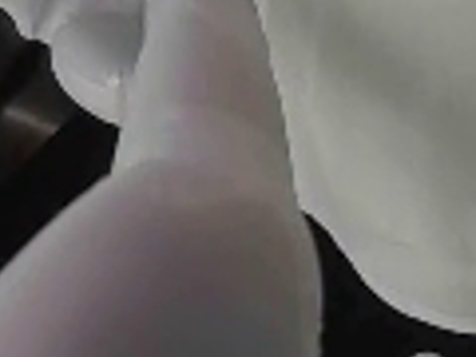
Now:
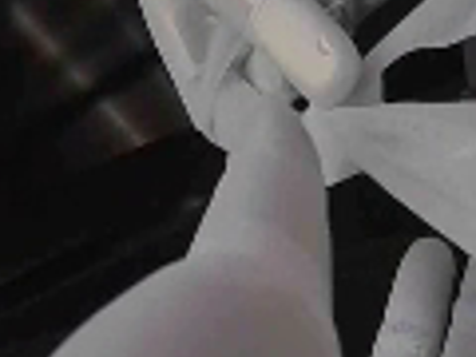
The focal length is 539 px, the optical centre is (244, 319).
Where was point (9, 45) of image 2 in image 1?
out of view
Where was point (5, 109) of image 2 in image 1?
out of view
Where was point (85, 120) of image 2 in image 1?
out of view
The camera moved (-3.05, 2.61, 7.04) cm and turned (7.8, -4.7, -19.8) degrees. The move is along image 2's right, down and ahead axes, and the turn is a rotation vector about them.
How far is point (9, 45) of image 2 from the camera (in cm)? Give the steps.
Match in image 1: out of view, so can't triangulate
Depth by eye ≈ 105.7 cm
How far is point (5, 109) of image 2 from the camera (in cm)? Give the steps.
Match in image 1: out of view, so can't triangulate
Depth by eye ≈ 112.9 cm
